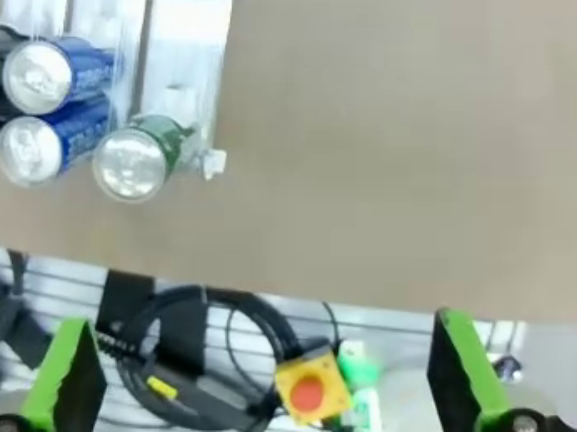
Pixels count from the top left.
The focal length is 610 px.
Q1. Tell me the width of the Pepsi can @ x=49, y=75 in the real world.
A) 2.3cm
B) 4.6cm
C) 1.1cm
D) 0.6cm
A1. B)

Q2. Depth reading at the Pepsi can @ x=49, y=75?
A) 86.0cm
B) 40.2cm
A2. B)

